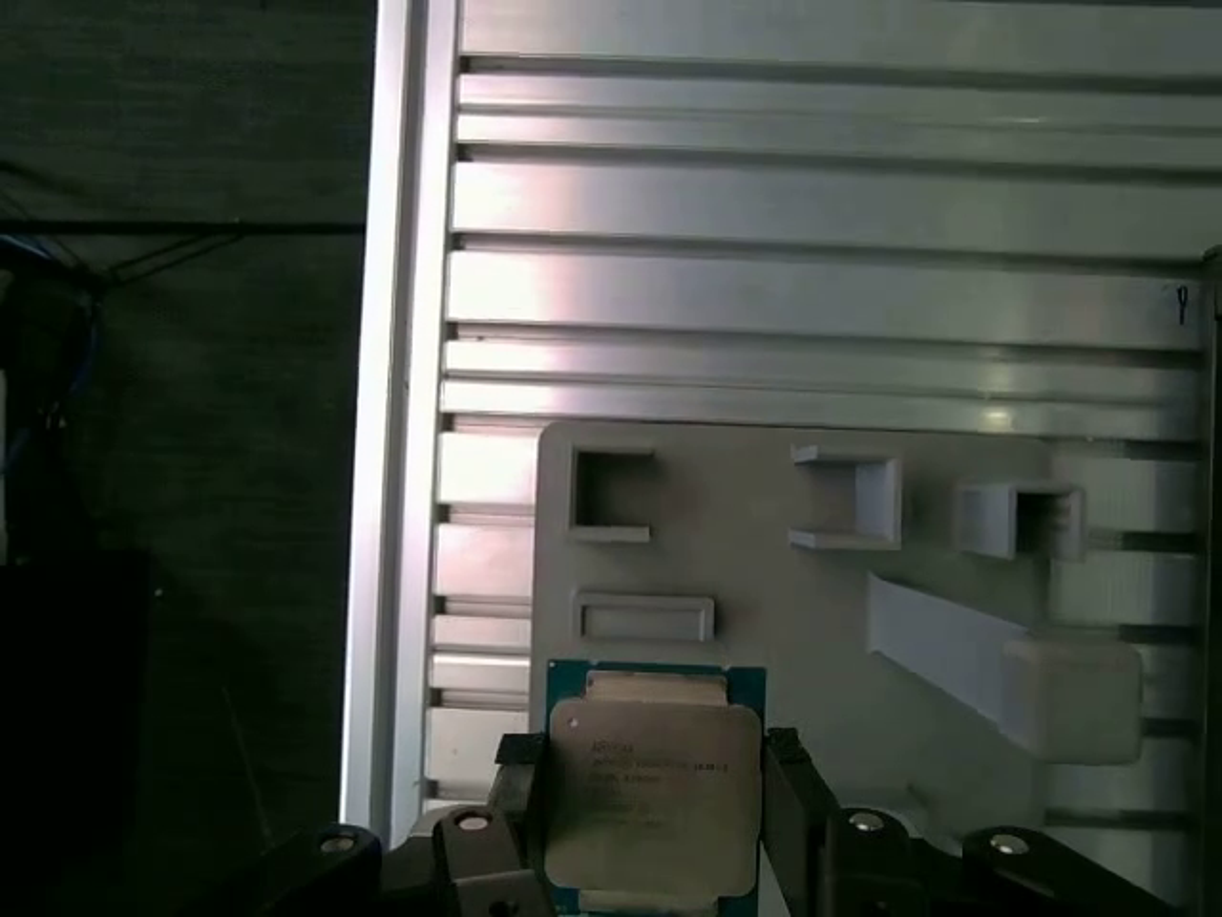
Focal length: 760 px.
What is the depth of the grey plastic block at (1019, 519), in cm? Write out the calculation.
Physical size ≈ 4.6 cm
Endpoints: (957, 519), (1083, 519)
Size in pixels = 1083 - 957 = 126 px
Distance = focal length · physical size / size in pixels = 760 · 4.6 / 126 = 27.7 cm
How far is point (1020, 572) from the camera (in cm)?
31.8
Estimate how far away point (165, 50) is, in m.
1.225
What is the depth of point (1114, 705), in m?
0.178
